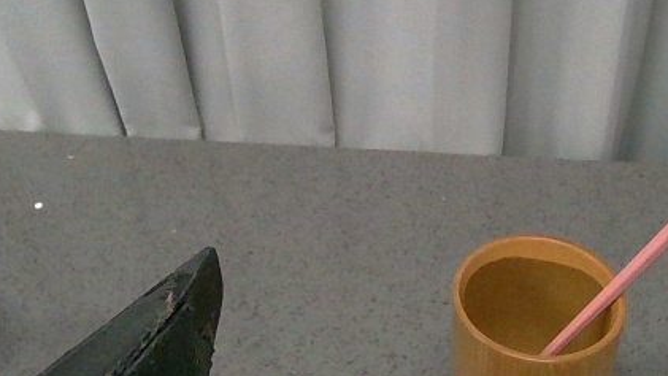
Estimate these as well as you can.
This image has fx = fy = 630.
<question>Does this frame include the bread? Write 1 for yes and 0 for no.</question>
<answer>0</answer>
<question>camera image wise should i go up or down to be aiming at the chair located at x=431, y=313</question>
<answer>Not in view.</answer>
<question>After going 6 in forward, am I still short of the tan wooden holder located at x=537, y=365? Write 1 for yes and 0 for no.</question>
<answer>0</answer>
